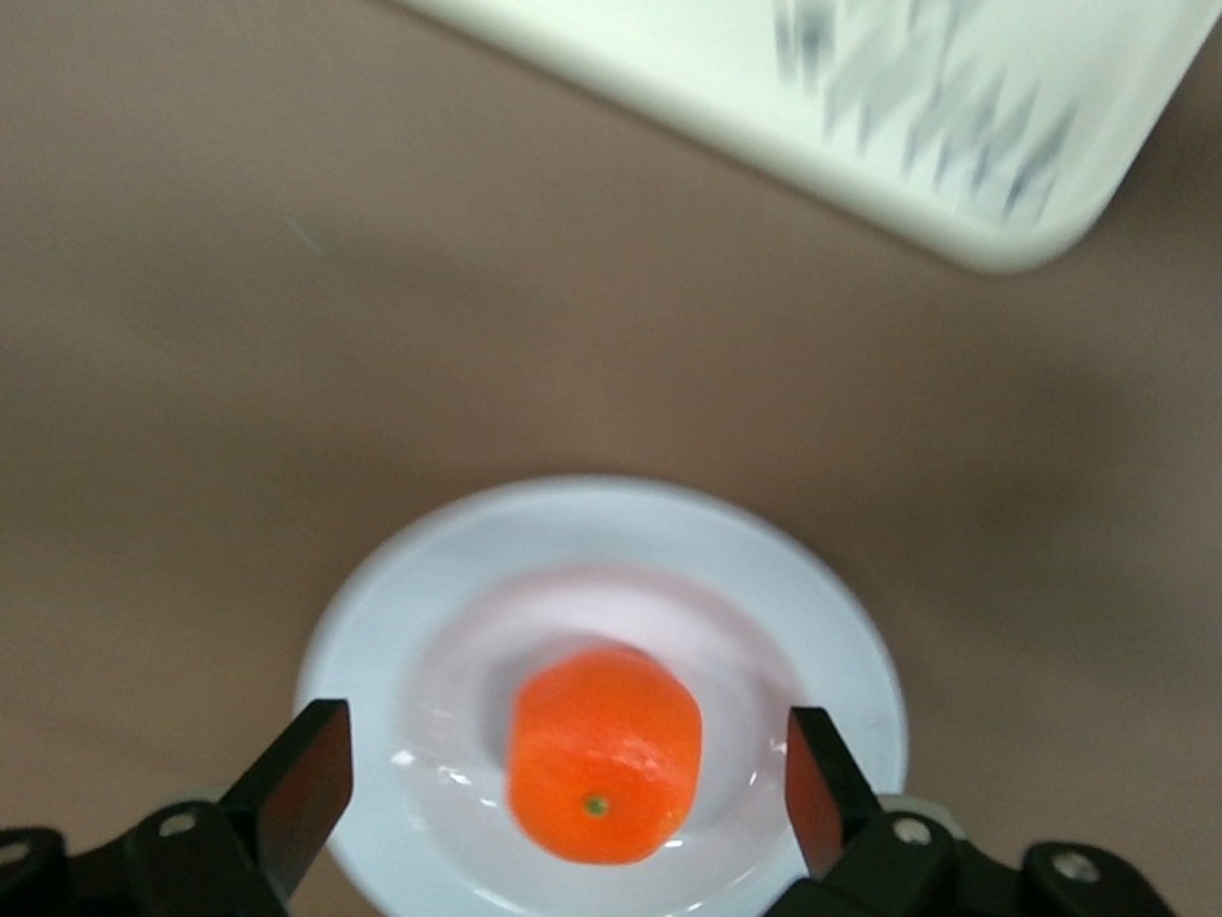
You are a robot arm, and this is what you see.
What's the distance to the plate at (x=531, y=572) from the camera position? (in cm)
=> ~27 centimeters
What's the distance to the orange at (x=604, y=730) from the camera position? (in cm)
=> ~25 centimeters
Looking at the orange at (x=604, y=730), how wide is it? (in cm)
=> ~7 centimeters
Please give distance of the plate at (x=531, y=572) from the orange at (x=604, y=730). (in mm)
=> ~61 millimeters
